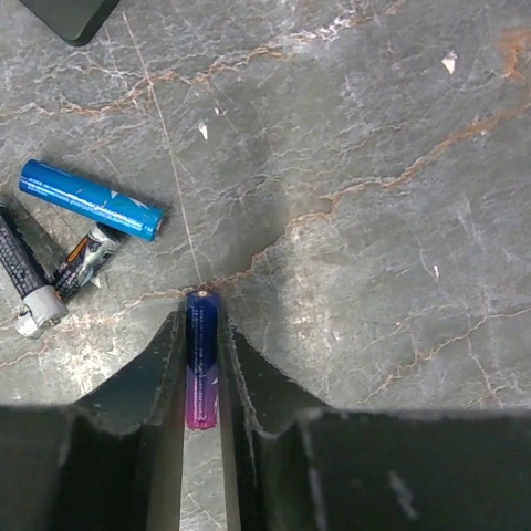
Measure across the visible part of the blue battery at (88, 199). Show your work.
Physical span ≈ 4.3 cm
Edge pixels: (21, 172), (158, 227)
Span in pixels = √((158 − 21)² + (227 − 172)²) = 148 px
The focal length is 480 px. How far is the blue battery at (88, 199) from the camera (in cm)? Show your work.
Depth = focal length × physical span / span in pixels = 480 × 4.3 / 148 = 13.9 cm
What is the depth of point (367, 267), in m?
0.148
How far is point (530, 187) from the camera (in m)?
0.141
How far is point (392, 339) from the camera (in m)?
0.152
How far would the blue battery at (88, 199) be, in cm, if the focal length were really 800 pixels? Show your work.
Depth = focal length × physical span / span in pixels = 800 × 4.3 / 148 = 23.2 cm
